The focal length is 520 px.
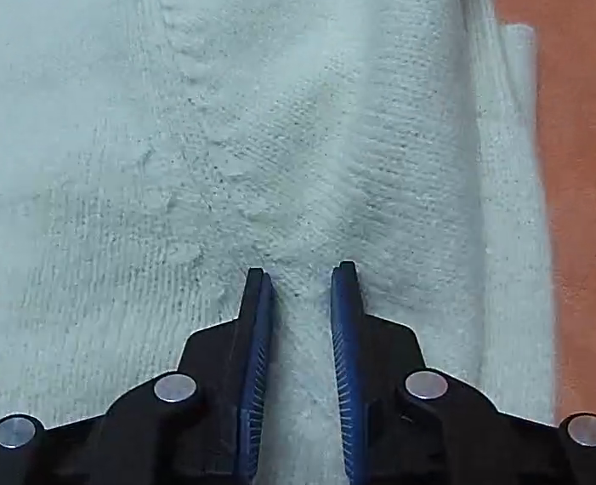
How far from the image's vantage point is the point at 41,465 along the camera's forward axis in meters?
0.067

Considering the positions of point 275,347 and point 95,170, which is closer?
point 275,347

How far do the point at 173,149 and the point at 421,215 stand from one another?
71 mm

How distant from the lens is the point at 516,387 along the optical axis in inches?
4.50

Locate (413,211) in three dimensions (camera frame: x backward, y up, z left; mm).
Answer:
(-121, 7, -27)

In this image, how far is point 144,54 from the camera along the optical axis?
157 mm

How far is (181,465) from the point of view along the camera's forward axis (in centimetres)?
7.2

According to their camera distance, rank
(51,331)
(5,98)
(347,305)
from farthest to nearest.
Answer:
(5,98)
(51,331)
(347,305)

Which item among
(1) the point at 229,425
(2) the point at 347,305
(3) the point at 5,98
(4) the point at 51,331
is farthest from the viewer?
(3) the point at 5,98

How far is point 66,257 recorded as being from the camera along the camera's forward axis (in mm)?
140

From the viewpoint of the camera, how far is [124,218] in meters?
0.140

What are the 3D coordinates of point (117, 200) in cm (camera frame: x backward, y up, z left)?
(-14.1, 1.1, 5.1)

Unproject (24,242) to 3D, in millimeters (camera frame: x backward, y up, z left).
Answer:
(-145, -2, 83)

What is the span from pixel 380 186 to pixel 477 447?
0.069 metres

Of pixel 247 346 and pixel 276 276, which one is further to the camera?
pixel 276 276

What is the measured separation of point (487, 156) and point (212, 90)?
8.0 centimetres

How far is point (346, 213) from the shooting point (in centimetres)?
12.3

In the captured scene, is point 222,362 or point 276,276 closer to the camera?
point 222,362

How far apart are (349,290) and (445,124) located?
0.048 meters

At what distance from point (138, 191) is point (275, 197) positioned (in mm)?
40

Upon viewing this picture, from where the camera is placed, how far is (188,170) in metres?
0.140

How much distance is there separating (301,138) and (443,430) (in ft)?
0.277

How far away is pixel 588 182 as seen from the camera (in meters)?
0.142
